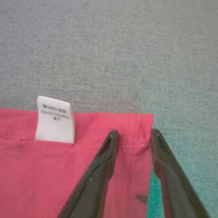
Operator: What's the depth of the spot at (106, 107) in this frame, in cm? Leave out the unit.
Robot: 14.0
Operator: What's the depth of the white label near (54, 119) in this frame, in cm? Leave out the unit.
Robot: 10.8
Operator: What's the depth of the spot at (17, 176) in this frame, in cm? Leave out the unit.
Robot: 11.2
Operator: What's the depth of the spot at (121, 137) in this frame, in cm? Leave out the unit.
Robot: 11.3
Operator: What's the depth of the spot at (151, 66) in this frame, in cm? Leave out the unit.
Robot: 15.3
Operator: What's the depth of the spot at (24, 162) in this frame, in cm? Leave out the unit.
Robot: 11.4
